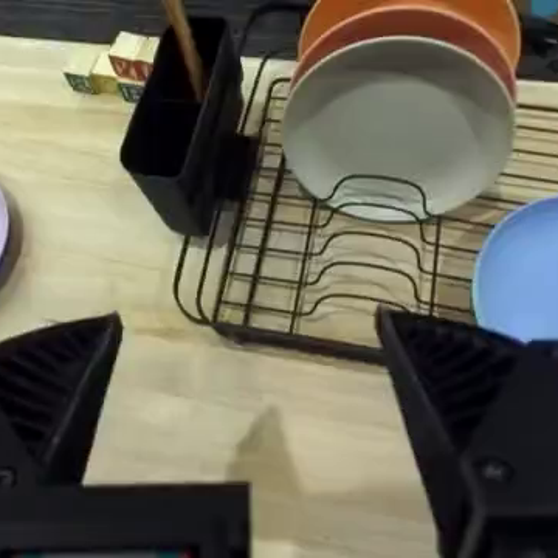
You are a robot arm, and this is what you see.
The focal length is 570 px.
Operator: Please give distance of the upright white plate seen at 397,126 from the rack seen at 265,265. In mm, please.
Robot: approximately 160 millimetres
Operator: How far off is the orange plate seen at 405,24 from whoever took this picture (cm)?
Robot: approximately 39.1 centimetres
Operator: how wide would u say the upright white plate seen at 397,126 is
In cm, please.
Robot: approximately 17.2 centimetres
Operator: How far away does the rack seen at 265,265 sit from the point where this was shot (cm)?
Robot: approximately 50.6 centimetres
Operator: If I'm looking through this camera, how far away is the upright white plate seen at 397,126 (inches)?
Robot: approximately 17.8 inches
